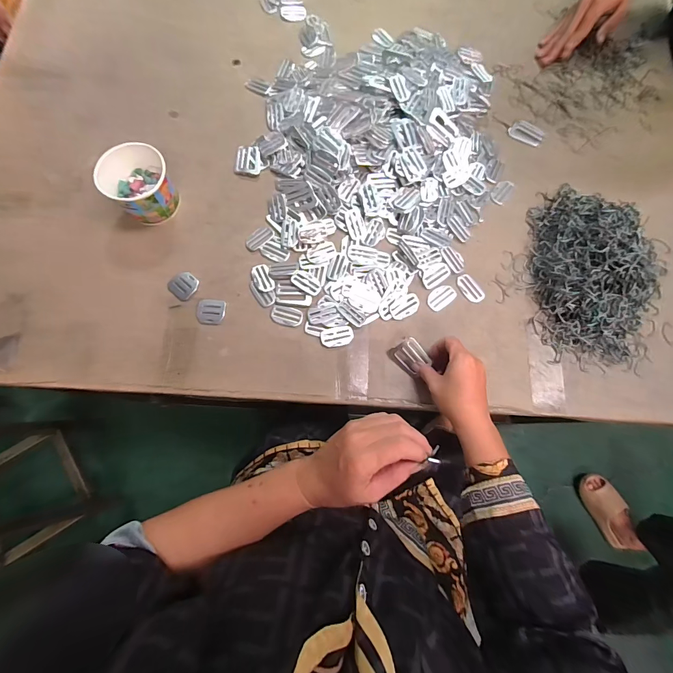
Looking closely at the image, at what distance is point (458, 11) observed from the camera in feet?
2.229

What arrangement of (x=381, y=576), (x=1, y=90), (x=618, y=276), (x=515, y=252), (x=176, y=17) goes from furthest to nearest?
(x=176, y=17) → (x=1, y=90) → (x=515, y=252) → (x=618, y=276) → (x=381, y=576)

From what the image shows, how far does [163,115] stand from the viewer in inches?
24.23

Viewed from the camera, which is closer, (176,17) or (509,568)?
(509,568)

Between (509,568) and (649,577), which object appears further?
(649,577)

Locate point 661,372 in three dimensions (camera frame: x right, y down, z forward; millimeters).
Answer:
(471, 52, 522)

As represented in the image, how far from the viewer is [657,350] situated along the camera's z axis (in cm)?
52.2

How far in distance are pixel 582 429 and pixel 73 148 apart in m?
1.710

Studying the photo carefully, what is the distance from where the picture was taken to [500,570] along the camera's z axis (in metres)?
0.355

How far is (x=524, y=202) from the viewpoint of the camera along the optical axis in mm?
582

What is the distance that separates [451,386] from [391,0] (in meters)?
0.735

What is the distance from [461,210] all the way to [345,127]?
0.224 m

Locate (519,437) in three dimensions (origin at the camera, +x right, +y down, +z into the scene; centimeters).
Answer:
(65.2, 35.9, 128.8)

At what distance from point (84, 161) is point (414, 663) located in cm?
75.9

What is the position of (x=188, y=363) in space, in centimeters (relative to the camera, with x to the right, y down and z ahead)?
(-21.0, 3.8, 51.1)

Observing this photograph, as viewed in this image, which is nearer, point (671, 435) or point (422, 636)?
point (422, 636)

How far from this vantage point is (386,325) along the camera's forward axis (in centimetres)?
52.6

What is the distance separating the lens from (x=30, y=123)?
1.954ft

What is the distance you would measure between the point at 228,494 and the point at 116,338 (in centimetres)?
30.7

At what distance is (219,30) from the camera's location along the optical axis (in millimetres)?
670

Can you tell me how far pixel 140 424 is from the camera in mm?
1239

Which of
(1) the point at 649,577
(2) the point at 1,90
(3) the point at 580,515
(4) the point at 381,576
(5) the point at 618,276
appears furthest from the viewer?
(3) the point at 580,515

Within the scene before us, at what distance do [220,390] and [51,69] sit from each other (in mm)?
644
